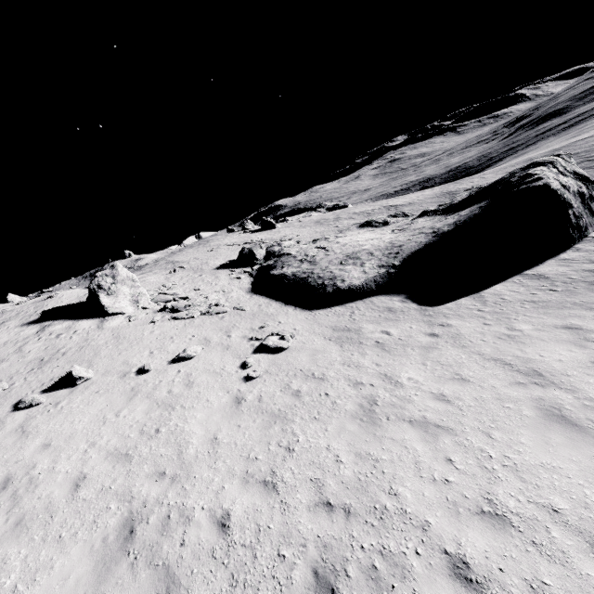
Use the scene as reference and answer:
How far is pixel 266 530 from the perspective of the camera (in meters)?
5.49

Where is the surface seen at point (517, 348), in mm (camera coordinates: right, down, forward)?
(6999, 1635, 9430)

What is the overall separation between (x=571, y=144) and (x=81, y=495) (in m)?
75.7

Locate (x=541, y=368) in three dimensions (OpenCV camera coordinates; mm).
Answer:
(6774, 1967, 8227)

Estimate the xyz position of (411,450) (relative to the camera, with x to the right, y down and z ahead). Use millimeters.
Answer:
(2500, 3350, 6477)

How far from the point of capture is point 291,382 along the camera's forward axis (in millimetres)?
10203

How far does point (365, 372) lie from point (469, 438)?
152 inches

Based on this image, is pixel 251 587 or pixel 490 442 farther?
pixel 490 442

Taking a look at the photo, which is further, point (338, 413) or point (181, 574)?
point (338, 413)

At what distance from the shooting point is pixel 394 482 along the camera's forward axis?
5844 millimetres

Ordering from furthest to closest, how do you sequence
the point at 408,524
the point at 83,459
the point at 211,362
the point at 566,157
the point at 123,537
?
the point at 566,157 → the point at 211,362 → the point at 83,459 → the point at 123,537 → the point at 408,524

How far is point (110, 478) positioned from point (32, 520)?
1509 mm

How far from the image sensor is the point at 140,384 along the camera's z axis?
1137 centimetres

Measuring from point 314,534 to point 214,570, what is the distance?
1.76m

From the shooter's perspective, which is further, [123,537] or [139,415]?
[139,415]

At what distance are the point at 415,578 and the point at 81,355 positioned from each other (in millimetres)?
15726

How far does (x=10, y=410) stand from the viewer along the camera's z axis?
34.9 feet

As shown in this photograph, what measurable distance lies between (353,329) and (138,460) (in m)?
9.47

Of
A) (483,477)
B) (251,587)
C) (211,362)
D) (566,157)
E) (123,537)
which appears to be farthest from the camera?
(566,157)

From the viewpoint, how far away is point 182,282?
1018 inches

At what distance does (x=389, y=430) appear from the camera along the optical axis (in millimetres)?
7207

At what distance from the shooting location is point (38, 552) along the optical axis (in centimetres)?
583

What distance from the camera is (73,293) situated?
76.6 ft
